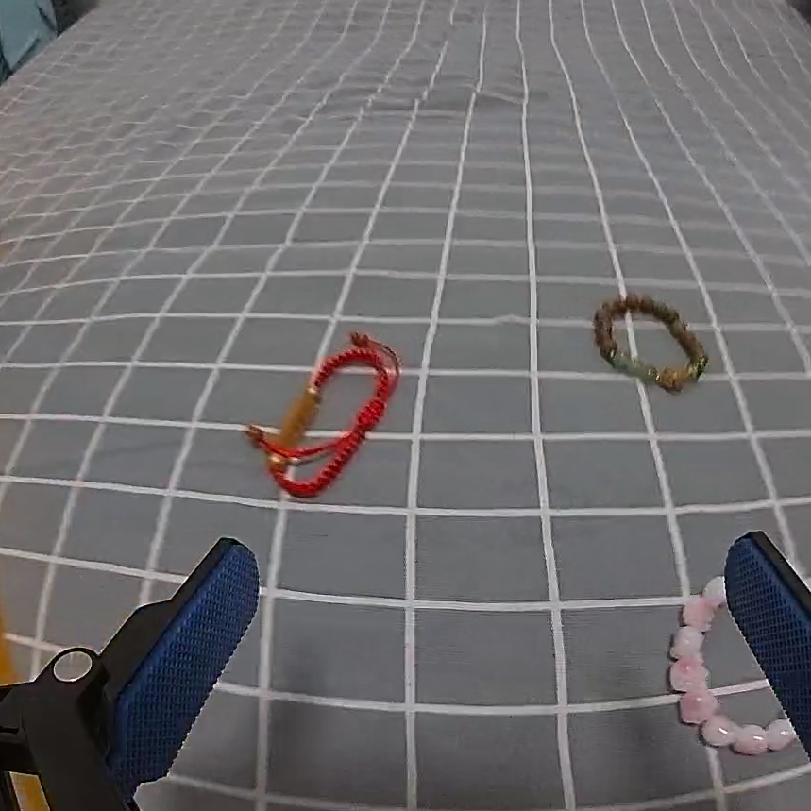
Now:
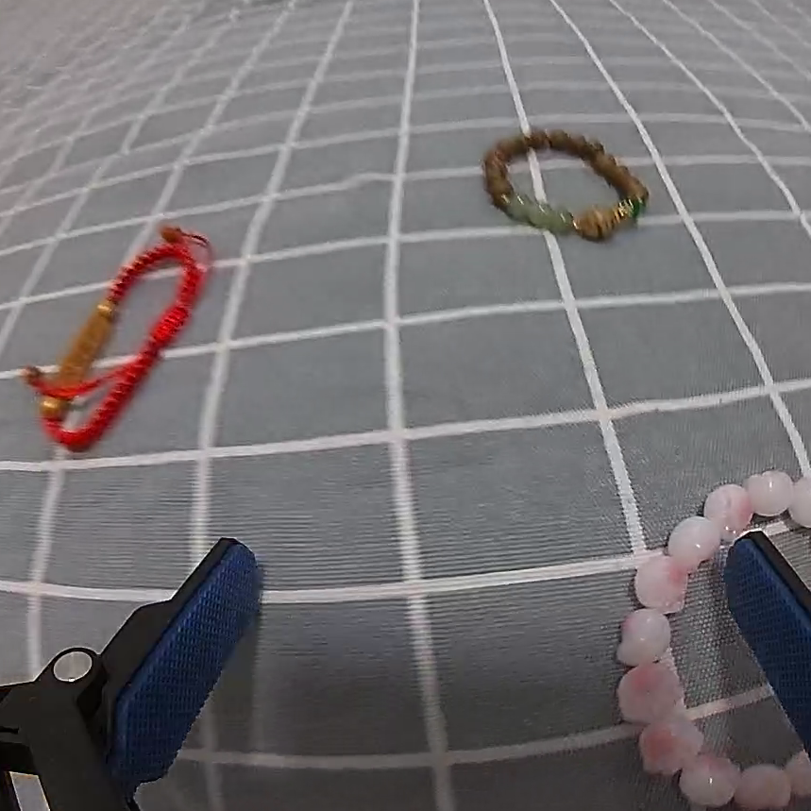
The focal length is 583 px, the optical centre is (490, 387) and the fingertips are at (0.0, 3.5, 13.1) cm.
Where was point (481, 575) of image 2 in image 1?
[594, 600]
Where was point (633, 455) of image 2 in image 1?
[686, 538]
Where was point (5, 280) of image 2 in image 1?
[195, 341]
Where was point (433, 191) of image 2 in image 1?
[558, 337]
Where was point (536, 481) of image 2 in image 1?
[629, 549]
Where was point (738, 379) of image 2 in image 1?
[755, 495]
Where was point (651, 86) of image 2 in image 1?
[715, 253]
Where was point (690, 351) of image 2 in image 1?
[727, 475]
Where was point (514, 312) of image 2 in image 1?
[616, 439]
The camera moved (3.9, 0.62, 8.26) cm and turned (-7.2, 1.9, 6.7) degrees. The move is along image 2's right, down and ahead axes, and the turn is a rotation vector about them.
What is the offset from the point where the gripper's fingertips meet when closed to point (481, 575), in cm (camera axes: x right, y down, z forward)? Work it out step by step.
Match in image 1: (594, 600)
Lens distortion: too large to triangulate
Depth ≈ 11.8 cm
Right of the camera = (x − centre x) × depth / focal length = (481 − 490) × 11.8 / 583 = -0.2 cm
Down from the camera = (y − centre y) × depth / focal length = (575 − 387) × 11.8 / 583 = 3.8 cm
Offset = (right, down, depth) − fingertips = (-0.2, 3.8, 11.8) − (0.0, 3.5, 13.1) = (-0.2, 0.3, -1.3) cm
Would the fingertips close on that exact spot? yes
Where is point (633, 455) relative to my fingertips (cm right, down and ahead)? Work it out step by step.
Match in image 1: (686, 538)
Lens distortion: too large to triangulate
Depth ≈ 13.4 cm
Right of the camera = (x − centre x) × depth / focal length = (633 − 490) × 13.4 / 583 = 3.3 cm
Down from the camera = (y − centre y) × depth / focal length = (455 − 387) × 13.4 / 583 = 1.6 cm
Offset = (right, down, depth) − fingertips = (3.3, 1.6, 13.4) − (0.0, 3.5, 13.1) = (3.3, -1.9, 0.3) cm
Would the fingertips close on that exact spot? maybe
